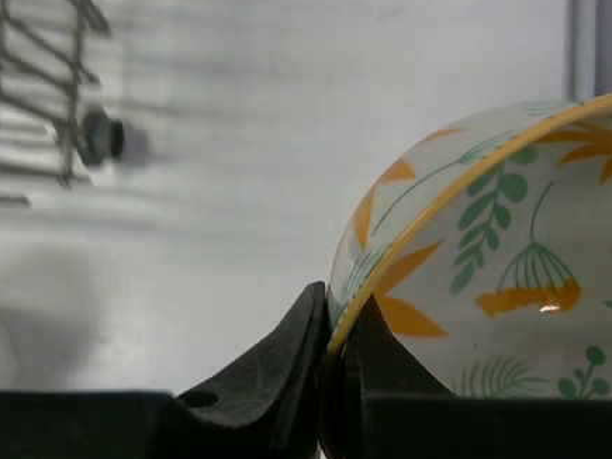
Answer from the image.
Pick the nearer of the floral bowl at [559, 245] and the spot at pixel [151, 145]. floral bowl at [559, 245]
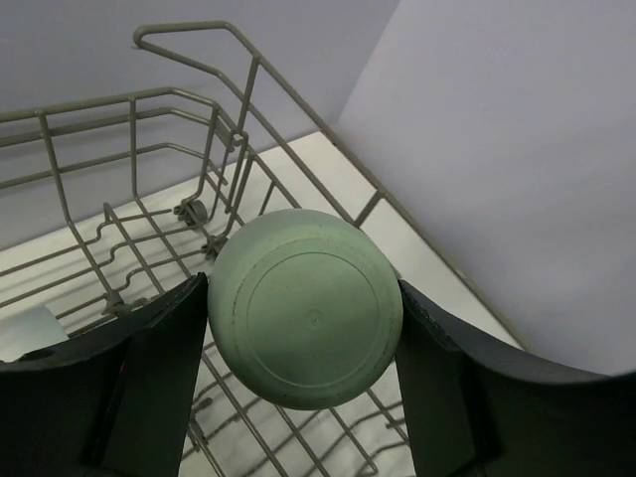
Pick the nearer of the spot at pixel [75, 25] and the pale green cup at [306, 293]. pale green cup at [306, 293]
